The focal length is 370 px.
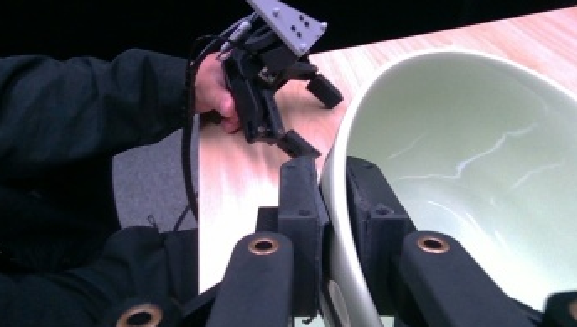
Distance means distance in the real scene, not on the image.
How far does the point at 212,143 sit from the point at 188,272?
137mm

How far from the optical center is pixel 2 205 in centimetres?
34.1

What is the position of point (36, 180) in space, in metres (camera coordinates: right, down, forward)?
(-0.260, 0.017, 0.381)

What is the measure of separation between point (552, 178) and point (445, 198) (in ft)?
0.138

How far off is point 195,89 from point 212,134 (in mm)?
61

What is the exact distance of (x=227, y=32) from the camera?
0.331 metres

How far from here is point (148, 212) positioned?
1.197 m

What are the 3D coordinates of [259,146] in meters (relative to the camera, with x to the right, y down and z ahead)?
(-0.031, -0.018, 0.388)

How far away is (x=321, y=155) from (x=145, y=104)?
191 mm

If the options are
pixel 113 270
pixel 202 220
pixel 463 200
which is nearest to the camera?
pixel 463 200

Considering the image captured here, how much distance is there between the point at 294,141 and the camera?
33.6 centimetres

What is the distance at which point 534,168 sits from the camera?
0.479 feet

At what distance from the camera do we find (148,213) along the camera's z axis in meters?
1.193

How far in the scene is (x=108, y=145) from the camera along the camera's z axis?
0.385 metres

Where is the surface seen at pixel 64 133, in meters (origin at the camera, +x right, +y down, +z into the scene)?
(-0.222, -0.030, 0.366)

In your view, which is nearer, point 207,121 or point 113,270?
point 113,270

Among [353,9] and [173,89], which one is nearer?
[173,89]

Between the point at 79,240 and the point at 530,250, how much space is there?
0.441m

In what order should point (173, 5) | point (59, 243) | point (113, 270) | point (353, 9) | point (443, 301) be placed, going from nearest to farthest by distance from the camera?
1. point (443, 301)
2. point (113, 270)
3. point (59, 243)
4. point (173, 5)
5. point (353, 9)

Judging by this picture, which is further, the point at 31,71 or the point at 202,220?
the point at 31,71

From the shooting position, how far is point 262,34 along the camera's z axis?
31.4 cm

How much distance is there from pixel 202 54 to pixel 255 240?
30.5cm

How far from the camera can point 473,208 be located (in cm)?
16.4
